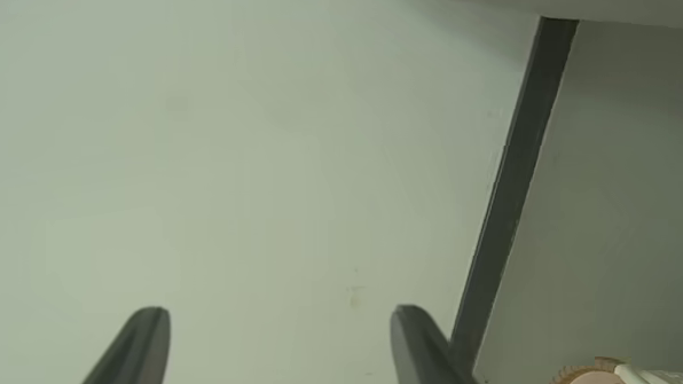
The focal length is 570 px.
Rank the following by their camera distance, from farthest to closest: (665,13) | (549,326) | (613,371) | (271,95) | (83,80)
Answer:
1. (549,326)
2. (271,95)
3. (83,80)
4. (613,371)
5. (665,13)

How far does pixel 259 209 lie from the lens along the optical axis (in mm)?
633

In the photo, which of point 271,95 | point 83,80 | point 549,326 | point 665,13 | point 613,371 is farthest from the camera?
point 549,326

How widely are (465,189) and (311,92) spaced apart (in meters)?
0.228

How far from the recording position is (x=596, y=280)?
0.605 metres

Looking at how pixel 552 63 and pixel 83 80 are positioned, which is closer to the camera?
pixel 83 80

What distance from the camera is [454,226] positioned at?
716 mm

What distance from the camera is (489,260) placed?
74.4cm

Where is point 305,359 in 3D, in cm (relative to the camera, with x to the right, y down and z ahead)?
(-4.7, 21.9, 71.9)

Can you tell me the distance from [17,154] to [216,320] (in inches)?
11.00

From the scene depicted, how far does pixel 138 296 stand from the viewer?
62.3cm

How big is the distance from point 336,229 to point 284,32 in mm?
220

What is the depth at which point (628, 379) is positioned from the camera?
37.2 centimetres

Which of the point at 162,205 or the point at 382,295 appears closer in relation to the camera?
the point at 162,205

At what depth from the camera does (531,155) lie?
0.707m

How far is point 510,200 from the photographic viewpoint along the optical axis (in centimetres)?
72.0

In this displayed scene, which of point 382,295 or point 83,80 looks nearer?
point 83,80

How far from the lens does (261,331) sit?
0.687 m

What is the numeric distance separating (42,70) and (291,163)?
10.03 inches

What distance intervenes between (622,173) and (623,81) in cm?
9.0

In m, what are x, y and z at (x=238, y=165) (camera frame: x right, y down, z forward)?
(-0.109, -0.028, 0.611)

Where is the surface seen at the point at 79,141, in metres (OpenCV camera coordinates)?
(-0.257, -0.050, 0.555)

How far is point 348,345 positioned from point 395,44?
1.215 ft
